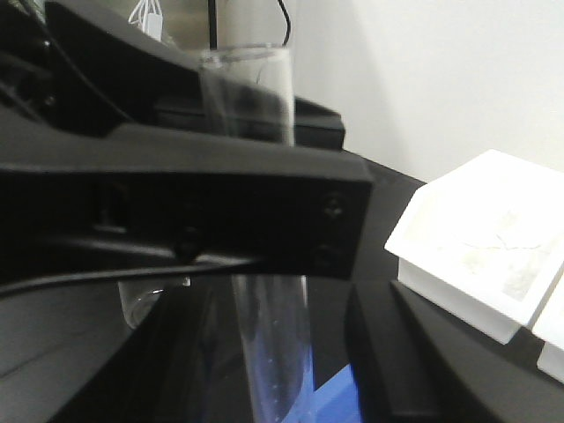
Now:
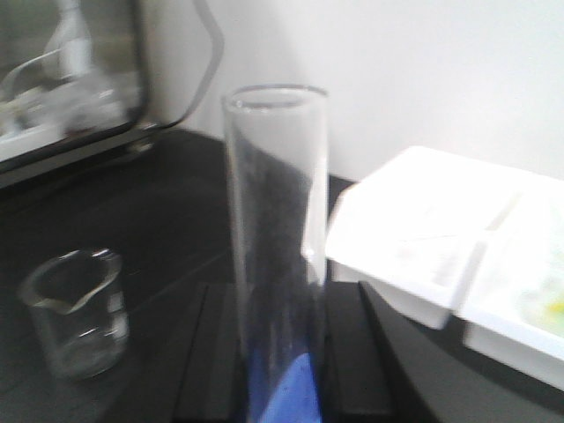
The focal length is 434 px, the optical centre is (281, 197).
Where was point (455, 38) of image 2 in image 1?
[555, 40]
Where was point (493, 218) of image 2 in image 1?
out of view
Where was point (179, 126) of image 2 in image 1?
hidden
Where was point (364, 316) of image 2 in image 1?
on the gripper
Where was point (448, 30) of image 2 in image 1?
[548, 31]
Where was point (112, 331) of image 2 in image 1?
hidden
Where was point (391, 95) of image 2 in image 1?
[475, 95]
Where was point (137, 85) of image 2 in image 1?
hidden
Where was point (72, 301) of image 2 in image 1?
hidden
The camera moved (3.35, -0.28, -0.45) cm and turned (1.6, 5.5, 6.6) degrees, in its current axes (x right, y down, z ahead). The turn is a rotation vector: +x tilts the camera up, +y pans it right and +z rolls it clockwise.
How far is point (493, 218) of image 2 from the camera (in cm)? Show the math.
Same point in image 1: out of view, so can't triangulate
Depth by eye ≈ 50.0 cm
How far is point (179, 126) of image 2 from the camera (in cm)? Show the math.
Same point in image 1: hidden, so can't triangulate
Depth by eye ≈ 107.2 cm
